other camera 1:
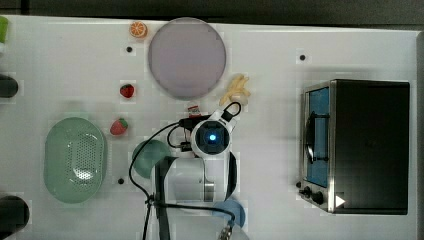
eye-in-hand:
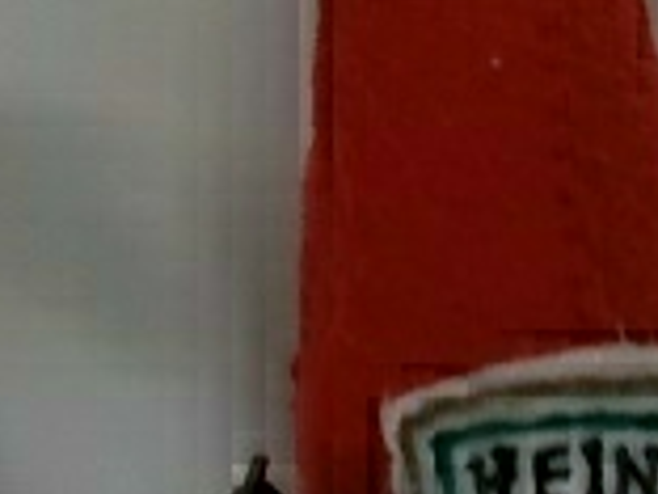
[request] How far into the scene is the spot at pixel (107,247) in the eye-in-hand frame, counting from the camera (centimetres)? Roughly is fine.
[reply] approximately 20 cm
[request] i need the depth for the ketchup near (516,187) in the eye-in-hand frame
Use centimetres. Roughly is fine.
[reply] approximately 16 cm
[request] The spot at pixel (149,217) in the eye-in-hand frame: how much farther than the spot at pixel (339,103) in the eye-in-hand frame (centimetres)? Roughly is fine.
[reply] approximately 4 cm
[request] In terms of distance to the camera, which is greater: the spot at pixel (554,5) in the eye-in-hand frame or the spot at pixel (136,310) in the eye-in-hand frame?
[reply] the spot at pixel (136,310) in the eye-in-hand frame
